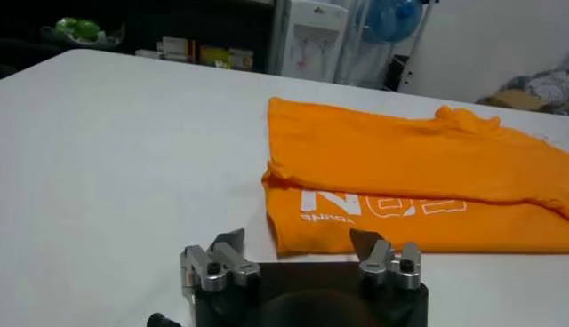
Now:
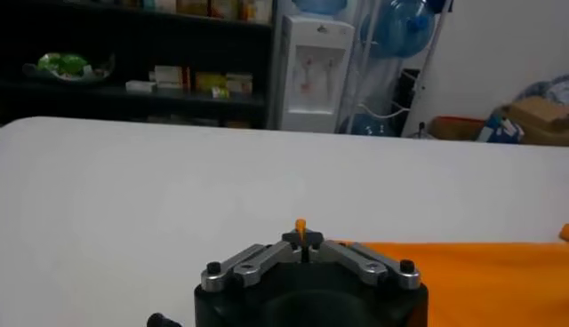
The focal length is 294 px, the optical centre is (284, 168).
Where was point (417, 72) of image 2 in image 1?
[406, 58]
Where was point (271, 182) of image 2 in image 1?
[260, 100]
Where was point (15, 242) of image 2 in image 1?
[94, 108]
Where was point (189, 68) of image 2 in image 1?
[195, 41]
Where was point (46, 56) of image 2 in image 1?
[63, 20]
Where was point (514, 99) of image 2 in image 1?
[496, 91]
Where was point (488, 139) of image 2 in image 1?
hidden
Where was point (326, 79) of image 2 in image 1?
[321, 58]
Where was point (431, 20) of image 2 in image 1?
[419, 9]
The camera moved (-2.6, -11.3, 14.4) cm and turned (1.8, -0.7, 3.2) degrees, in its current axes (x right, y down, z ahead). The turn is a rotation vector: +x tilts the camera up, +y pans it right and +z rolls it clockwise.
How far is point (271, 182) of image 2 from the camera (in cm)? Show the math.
Same point in image 1: (260, 100)
Lens distortion: small
Corrected for the turn = (260, 100) rotated by (-1.8, 0.7, -3.2) degrees = (260, 111)
Shift in y = 111 - 182 = -71 px
Pixels from centre = 111 - 168 = -57 px
Depth = (focal length * move down - pixels from centre * move ahead) / shift = (294 * (-11.3) - (-57) * 14.4) / (-71) = (-3322.2 - (-820.8)) / (-71) = -2501.4 / (-71) = 35.2 cm
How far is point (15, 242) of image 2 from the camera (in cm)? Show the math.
Same point in image 1: (94, 108)
Lens distortion: small
Corrected for the turn = (94, 108) rotated by (-1.8, 0.7, -3.2) degrees = (97, 128)
Shift in y = 128 - 242 = -114 px
Pixels from centre = 128 - 168 = -40 px
Depth = (focal length * move down - pixels from centre * move ahead) / shift = (294 * (-11.3) - (-40) * 14.4) / (-114) = (-3322.2 - (-576)) / (-114) = -2746.2 / (-114) = 24.1 cm
